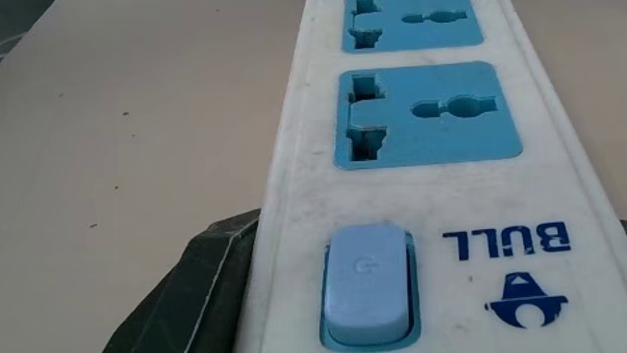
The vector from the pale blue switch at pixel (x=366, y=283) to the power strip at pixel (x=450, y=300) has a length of 0.4 inches.
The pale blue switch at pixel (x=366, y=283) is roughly 0.4 inches across.
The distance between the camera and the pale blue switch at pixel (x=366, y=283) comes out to 2.7 inches.
